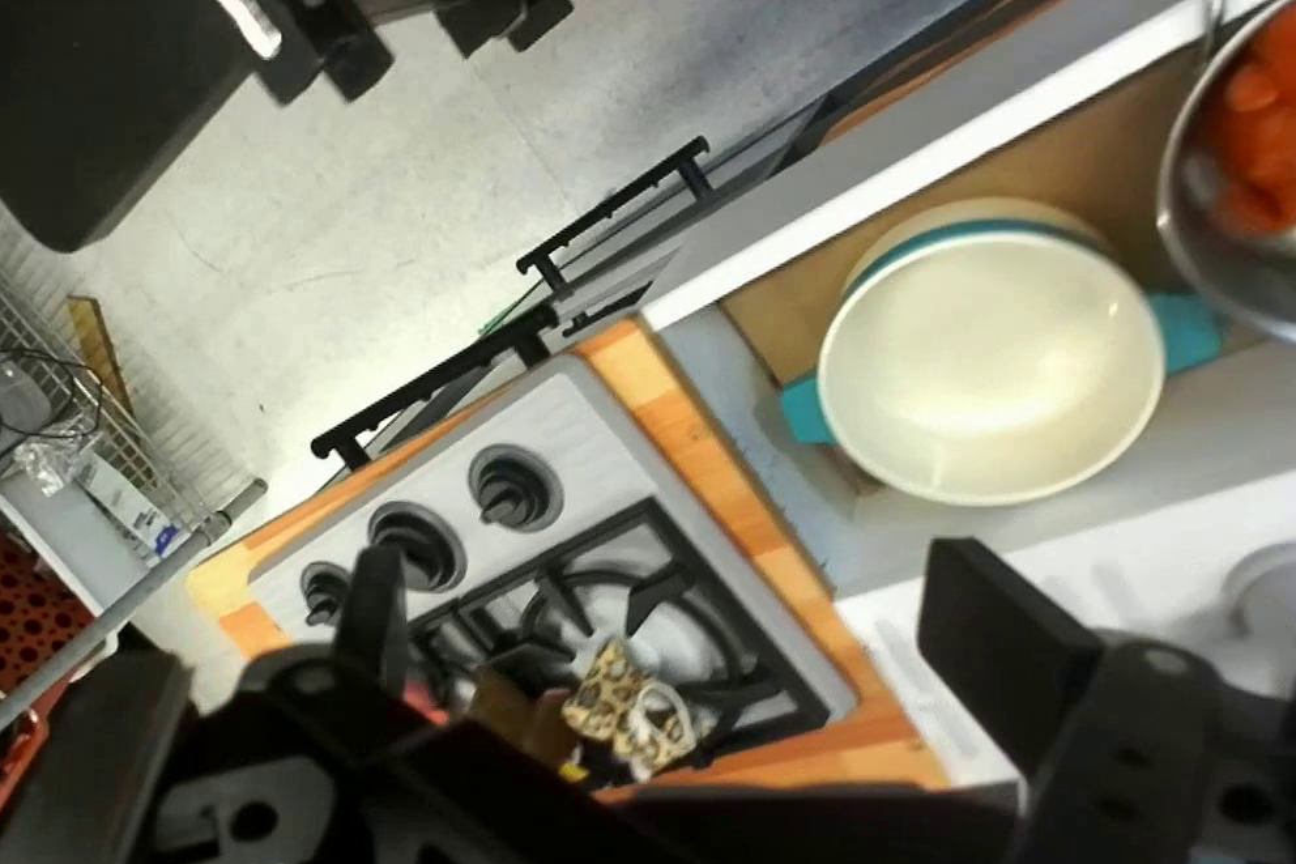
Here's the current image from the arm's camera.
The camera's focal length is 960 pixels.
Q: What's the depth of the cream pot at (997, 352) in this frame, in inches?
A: It's roughly 17 inches from the lens.
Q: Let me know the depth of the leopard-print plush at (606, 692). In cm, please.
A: Maybe 46 centimetres.
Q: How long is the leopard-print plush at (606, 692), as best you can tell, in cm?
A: Approximately 6 centimetres.
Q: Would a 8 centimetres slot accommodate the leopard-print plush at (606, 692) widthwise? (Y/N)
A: Y
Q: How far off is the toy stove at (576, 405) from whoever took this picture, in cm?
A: About 43 centimetres from the camera.
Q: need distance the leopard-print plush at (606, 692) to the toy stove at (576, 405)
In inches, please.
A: I get 6 inches.
